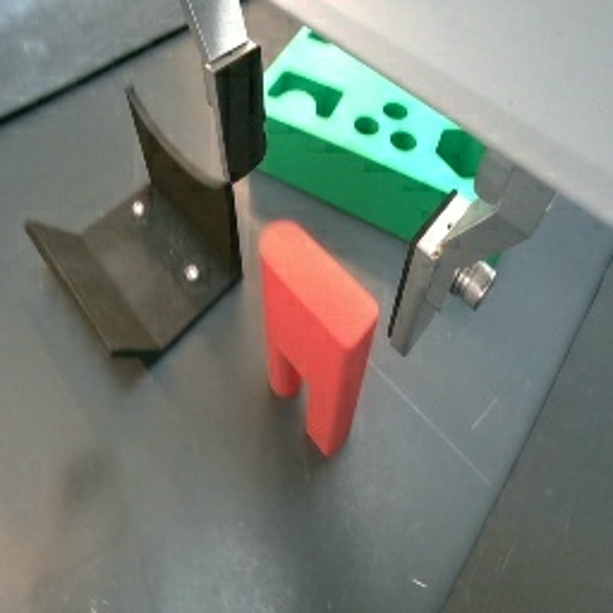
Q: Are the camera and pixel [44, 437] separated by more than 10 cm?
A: yes
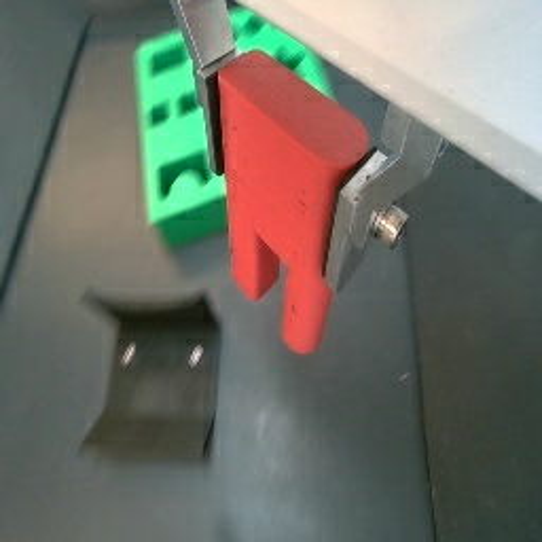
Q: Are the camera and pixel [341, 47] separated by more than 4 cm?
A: yes
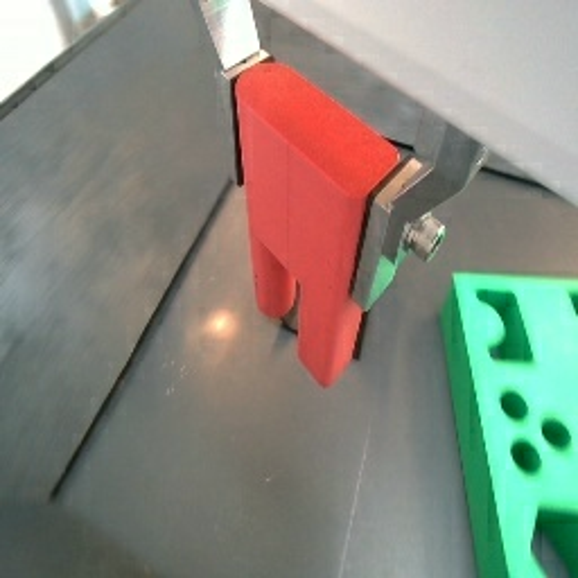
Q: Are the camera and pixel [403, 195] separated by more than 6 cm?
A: yes
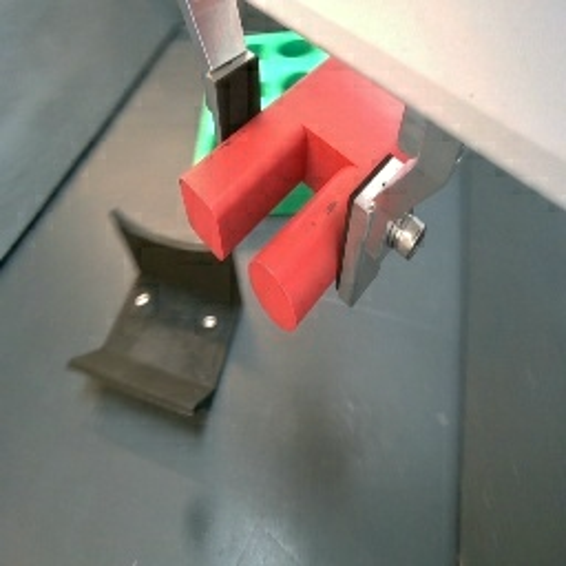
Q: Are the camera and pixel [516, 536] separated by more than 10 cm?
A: yes
